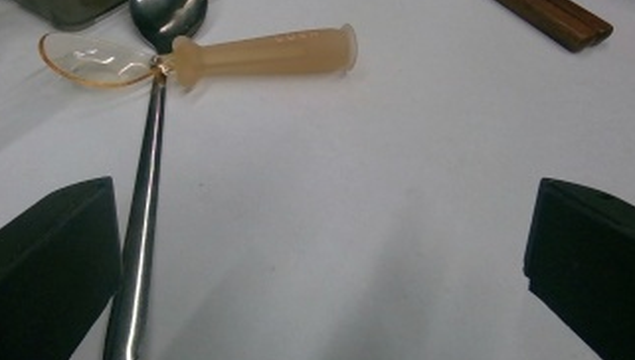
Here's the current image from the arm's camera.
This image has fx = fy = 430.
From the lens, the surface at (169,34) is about 7.4 inches away.
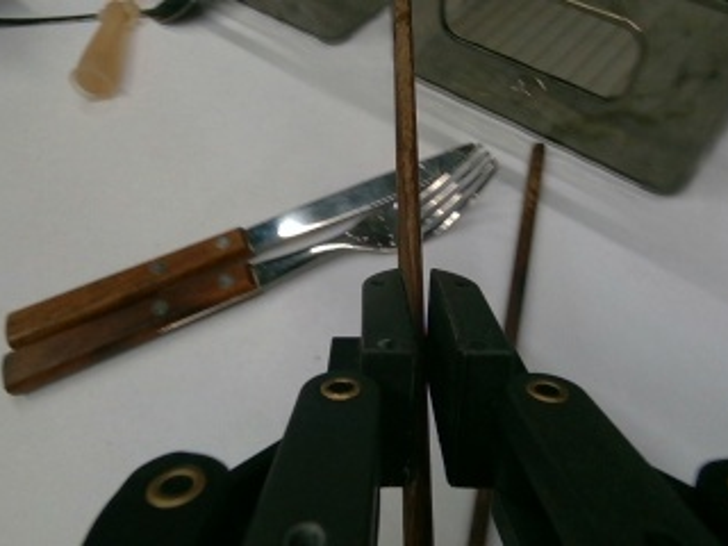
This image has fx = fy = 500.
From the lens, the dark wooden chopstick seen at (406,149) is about 4.5 inches away.
